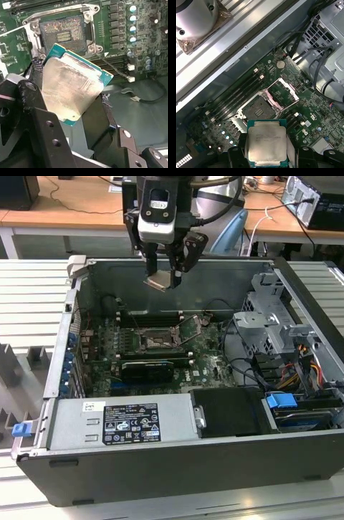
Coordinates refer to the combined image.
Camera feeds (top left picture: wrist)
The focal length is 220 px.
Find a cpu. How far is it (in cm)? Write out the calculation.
Location: (73, 88)
Edges: (42, 71), (92, 101)
Apparent size = √((92 − 42)² + (101 − 71)²) = 58 px
True size ≈ 3.9 cm
Depth = focal length × true size ÷ apparent size = 220 × 3.9 ÷ 58 = 14.8 cm
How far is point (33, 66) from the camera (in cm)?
13.6
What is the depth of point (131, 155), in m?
0.096
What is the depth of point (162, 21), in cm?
28.7
